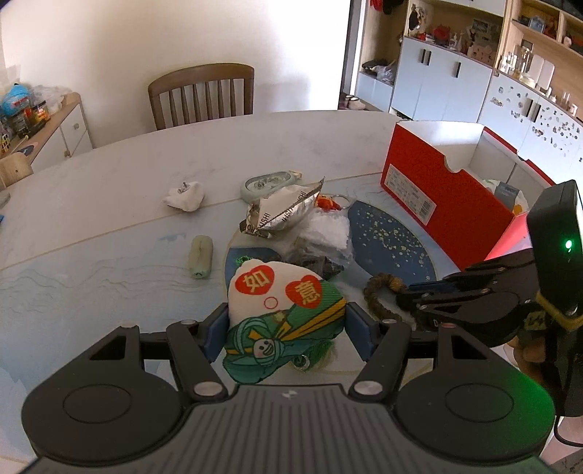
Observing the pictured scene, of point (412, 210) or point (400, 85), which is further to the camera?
point (400, 85)

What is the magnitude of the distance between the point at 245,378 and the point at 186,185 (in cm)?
28.2

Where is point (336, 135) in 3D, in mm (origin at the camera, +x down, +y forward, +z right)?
(-221, 517, 95)

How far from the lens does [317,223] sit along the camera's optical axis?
0.308 meters

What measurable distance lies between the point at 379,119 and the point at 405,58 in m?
2.091

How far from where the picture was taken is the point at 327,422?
4.9cm

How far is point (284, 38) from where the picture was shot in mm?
974

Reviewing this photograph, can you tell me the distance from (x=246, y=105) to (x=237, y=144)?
73.7cm

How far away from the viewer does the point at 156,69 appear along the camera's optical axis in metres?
0.855

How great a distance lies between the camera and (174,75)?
84.3cm

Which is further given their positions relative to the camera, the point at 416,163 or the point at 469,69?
the point at 469,69

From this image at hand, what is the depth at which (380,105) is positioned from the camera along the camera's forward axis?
248.9 cm

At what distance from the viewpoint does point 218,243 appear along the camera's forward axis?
12.18 inches

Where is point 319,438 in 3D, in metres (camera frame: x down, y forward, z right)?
(0.039, 0.045, 0.006)

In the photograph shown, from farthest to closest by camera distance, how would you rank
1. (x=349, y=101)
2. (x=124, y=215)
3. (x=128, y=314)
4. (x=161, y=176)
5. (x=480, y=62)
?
(x=349, y=101) → (x=480, y=62) → (x=161, y=176) → (x=124, y=215) → (x=128, y=314)

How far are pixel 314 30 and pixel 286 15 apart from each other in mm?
161

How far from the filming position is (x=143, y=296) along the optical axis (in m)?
0.255

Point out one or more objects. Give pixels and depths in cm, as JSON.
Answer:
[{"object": "chair", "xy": [203, 76], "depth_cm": 91.0}, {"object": "round table", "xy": [109, 175], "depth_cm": 39.8}, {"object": "foil packet", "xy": [281, 215], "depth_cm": 27.0}, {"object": "green roll", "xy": [200, 255], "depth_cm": 27.8}, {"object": "white wad", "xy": [184, 197], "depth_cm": 32.8}]
